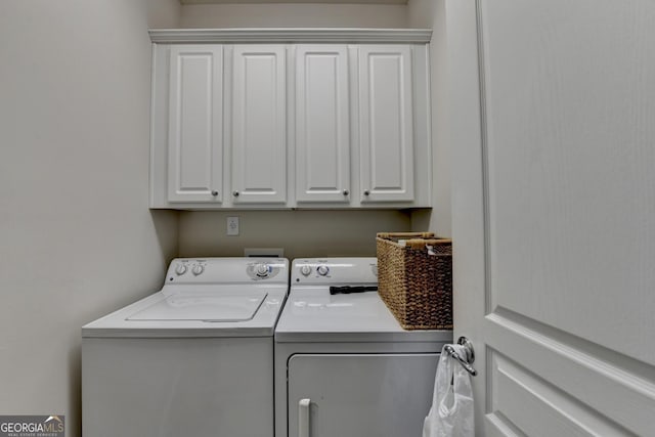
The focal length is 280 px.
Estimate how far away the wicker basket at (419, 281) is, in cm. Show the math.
Endpoints: (414, 232), (414, 330)
Real span ~ 34.7 cm
Apparent span = 330 - 232 = 98 px
Distance = focal length * real span / apparent span = 280 * 34.7 / 98 = 99.1 cm
